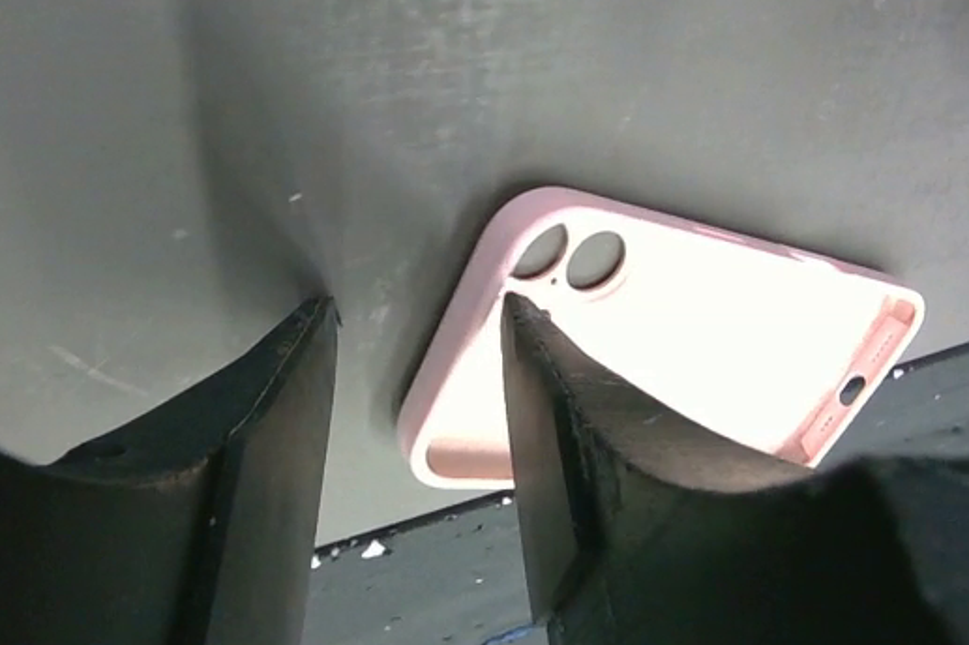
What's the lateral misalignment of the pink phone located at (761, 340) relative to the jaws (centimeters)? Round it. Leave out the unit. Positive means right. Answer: 10
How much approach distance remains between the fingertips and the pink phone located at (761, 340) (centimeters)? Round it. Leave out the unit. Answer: 3
